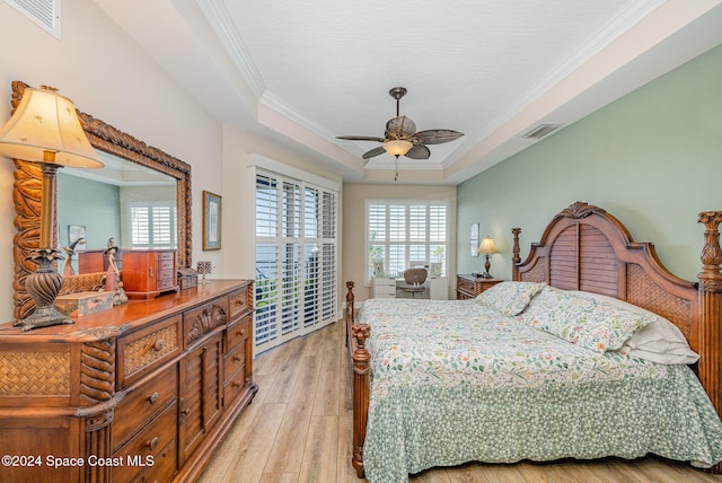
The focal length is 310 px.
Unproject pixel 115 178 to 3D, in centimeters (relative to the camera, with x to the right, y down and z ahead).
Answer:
(-136, -35, 171)

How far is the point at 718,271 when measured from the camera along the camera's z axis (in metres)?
1.73

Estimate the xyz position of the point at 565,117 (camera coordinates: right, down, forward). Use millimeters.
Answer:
(1900, -1146, 2855)

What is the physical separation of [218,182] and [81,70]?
164 centimetres

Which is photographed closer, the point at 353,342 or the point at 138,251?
the point at 138,251

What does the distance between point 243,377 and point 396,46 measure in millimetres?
2870

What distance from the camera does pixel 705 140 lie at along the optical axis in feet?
6.32

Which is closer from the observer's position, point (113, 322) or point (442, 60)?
point (113, 322)

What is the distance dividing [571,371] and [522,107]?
254 centimetres

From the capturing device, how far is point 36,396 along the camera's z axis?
1.02 metres

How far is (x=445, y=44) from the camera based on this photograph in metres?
2.32

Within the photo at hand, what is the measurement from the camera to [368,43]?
2.31m

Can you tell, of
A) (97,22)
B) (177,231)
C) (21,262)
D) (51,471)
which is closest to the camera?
(51,471)

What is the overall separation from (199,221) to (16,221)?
160cm

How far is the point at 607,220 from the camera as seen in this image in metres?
2.48

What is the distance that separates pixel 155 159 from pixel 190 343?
1271 millimetres

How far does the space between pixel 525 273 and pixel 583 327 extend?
1659mm

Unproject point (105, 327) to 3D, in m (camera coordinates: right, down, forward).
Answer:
(-0.90, 0.30, 1.08)

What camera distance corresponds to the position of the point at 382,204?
6.16 m

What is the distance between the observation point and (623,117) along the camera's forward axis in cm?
247

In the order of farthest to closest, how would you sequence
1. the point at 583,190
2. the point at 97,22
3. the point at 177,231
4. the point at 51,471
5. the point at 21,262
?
the point at 583,190 → the point at 177,231 → the point at 97,22 → the point at 21,262 → the point at 51,471

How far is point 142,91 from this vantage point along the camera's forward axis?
2.02 meters

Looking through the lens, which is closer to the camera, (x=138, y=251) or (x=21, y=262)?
(x=21, y=262)
